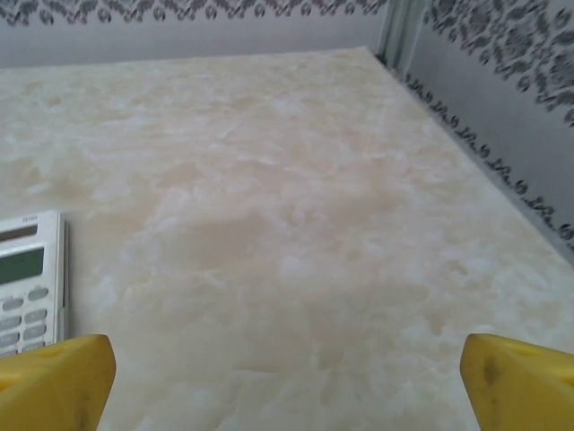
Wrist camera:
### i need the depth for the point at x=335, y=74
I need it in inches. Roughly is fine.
roughly 17 inches

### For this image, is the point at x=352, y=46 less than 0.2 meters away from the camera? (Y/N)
N

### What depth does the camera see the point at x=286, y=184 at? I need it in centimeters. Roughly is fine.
roughly 28 centimeters

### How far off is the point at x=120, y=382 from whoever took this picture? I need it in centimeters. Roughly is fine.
roughly 17 centimeters

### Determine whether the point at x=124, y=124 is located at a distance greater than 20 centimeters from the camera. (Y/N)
Y

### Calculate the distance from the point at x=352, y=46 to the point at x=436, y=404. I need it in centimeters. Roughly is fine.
roughly 47 centimeters

